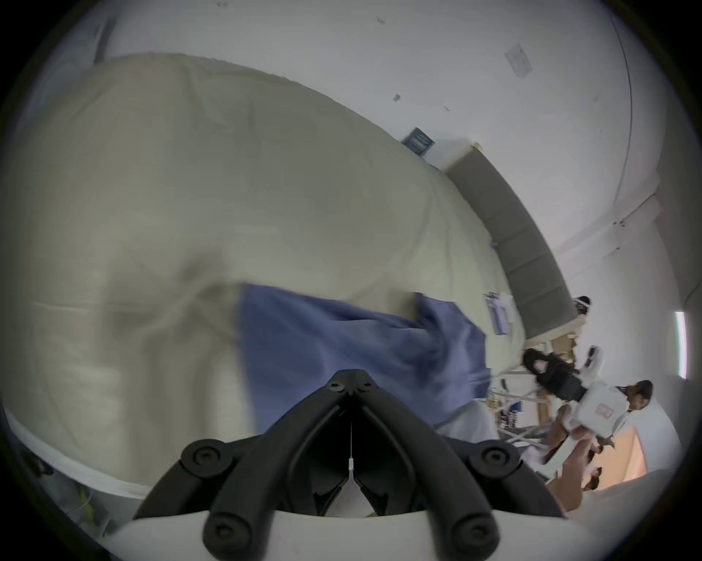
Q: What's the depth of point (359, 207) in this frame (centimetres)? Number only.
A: 35.5
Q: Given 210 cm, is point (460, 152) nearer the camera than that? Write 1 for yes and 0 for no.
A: 1
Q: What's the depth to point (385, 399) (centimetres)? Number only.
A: 7.4
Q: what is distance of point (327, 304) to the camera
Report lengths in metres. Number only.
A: 0.224
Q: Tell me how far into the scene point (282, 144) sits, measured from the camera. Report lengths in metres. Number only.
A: 0.327
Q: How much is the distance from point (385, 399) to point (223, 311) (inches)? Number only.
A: 6.3
